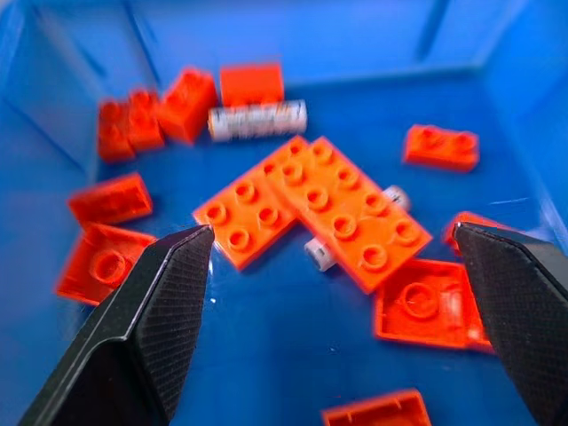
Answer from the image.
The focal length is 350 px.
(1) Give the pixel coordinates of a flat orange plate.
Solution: (333, 209)
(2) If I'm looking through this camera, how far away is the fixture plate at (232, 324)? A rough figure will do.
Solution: No fixture plate in this image
